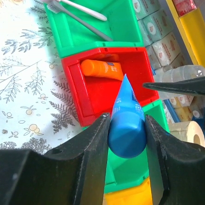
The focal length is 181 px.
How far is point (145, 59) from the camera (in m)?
0.395
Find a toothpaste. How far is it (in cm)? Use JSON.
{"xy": [126, 124], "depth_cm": 12.7}
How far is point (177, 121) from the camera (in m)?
0.581
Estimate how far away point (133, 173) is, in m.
0.328
